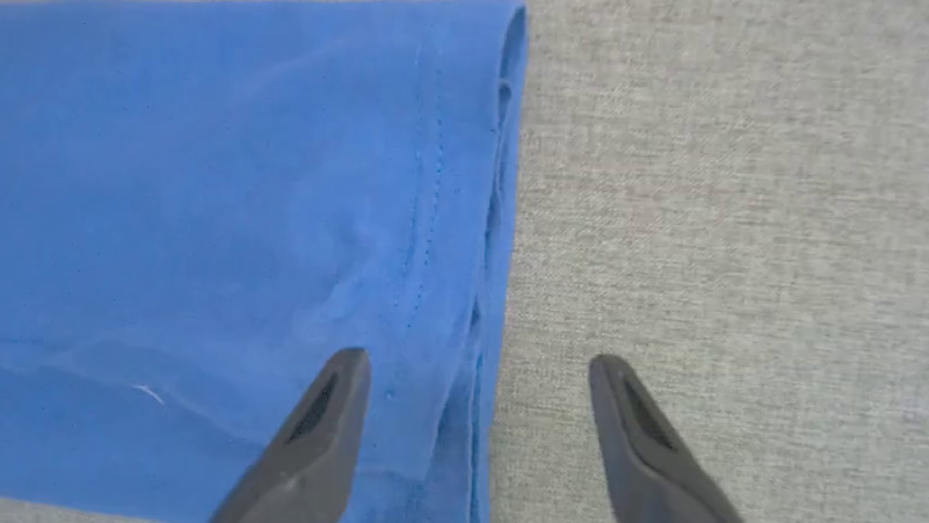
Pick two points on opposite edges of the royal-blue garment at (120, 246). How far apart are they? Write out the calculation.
Physical size ~ 14.5 cm
Edge pixels: (120, 1), (120, 514)
Apparent size = 514 - 1 = 513 px
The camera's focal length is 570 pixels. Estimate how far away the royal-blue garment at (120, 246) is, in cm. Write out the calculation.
Distance from the camera = focal length * physical size / apparent size = 570 * 14.5 / 513 = 16.1 cm
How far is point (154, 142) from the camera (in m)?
0.146
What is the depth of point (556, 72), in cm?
13.5
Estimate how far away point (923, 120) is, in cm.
12.4
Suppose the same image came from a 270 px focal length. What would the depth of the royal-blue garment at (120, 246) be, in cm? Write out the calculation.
Distance from the camera = focal length * physical size / apparent size = 270 * 14.5 / 513 = 7.6 cm
